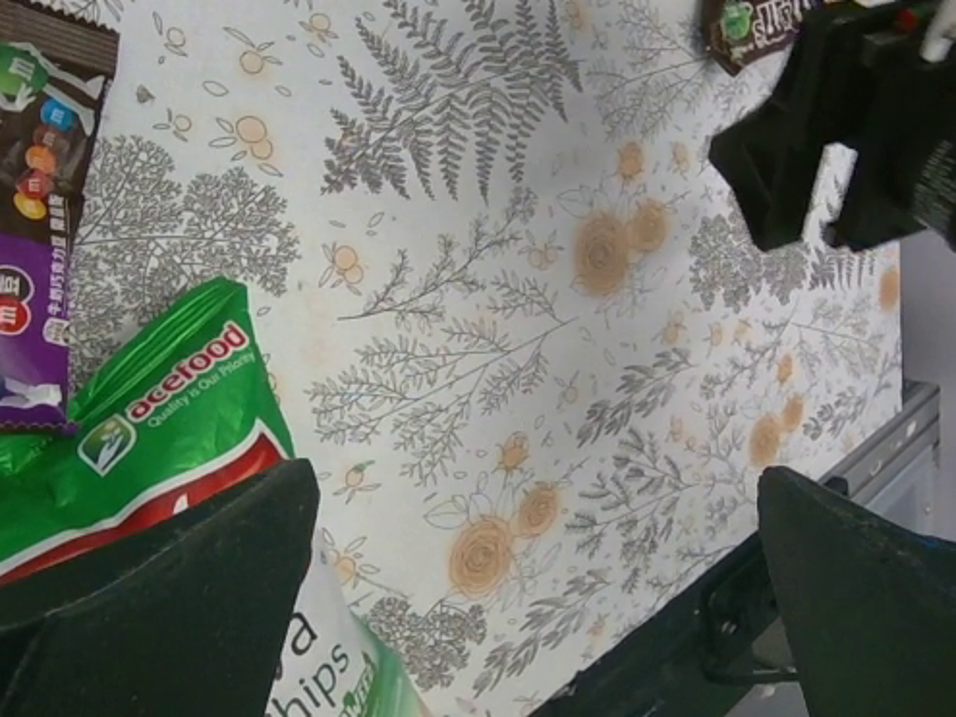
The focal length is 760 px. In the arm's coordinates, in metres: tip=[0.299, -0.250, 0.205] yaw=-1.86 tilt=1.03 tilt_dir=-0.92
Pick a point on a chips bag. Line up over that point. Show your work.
Chips bag: pixel (180, 420)
Spot straight below the gripper: (258, 410)
Error right in the image ≈ -0.023 m
Error up in the image ≈ -0.001 m
Image right, in the arm's axes = (cos(yaw), sin(yaw)) = (cos(-1.86), sin(-1.86)) = (-0.285, -0.958)
Image up, in the arm's axes = (-sin(yaw), cos(yaw)) = (0.958, -0.285)
Move = error right · image right + error up · image up = -0.023 · (-0.285, -0.958) + (-0.001) · (0.958, -0.285) = (0.006, 0.022) m
New position = tip + move = (0.299, -0.250) + (0.006, 0.022) = (0.305, -0.228) m
Length of the move = √(0.006² + 0.022²) = 0.023 m
Lined up before the move (within 0.02 m)? 0.023 ≥ 0.02, so no
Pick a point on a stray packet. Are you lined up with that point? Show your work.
Stray packet: pixel (26, 70)
Spot straight below the gripper: (258, 410)
Error right in the image ≈ -0.049 m
Error up in the image ≈ 0.103 m
Image right, in the arm's axes = (cos(yaw), sin(yaw)) = (cos(-1.86), sin(-1.86)) = (-0.285, -0.958)
Image up, in the arm's axes = (-sin(yaw), cos(yaw)) = (0.958, -0.285)
Move = error right · image right + error up · image up = -0.049 · (-0.285, -0.958) + 0.103 · (0.958, -0.285) = (0.113, 0.018) m
New position = tip + move = (0.299, -0.250) + (0.113, 0.018) = (0.412, -0.232) m
Length of the move = √(0.113² + 0.018²) = 0.114 m
Lined up (within 0.02 m)? 0.114 ≥ 0.02, so no
